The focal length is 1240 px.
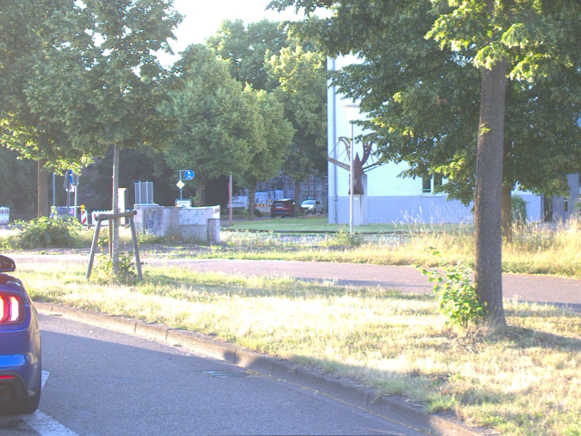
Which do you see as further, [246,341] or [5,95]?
[5,95]

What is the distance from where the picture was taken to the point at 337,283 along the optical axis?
19291 millimetres

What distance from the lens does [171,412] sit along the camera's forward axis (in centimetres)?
858

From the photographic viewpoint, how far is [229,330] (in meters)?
12.8

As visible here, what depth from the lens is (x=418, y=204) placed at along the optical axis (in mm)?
61953

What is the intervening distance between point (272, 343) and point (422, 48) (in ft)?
44.4

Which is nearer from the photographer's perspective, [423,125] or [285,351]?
[285,351]

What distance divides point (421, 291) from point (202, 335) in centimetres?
524

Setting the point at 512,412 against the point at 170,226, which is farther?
the point at 170,226

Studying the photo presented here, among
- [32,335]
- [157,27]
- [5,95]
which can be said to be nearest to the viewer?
[32,335]

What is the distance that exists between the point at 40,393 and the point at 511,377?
3.47 m

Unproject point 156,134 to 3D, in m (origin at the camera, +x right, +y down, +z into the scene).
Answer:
(-2.26, -1.40, 21.05)

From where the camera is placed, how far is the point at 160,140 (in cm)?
2117

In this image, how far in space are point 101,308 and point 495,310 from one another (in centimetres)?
577

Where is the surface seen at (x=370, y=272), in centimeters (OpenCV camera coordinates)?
(143, 97, 2225)

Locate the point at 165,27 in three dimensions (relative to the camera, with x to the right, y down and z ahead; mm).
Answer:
(-2015, -3051, 20111)

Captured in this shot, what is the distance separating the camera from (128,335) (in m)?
13.5

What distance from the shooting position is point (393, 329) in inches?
491

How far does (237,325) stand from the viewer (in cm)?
1287

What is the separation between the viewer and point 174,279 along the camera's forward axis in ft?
64.7

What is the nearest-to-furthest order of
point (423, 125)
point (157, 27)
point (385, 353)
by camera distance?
point (385, 353), point (157, 27), point (423, 125)

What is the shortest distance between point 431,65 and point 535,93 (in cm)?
219

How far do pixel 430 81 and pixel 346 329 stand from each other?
1296 centimetres
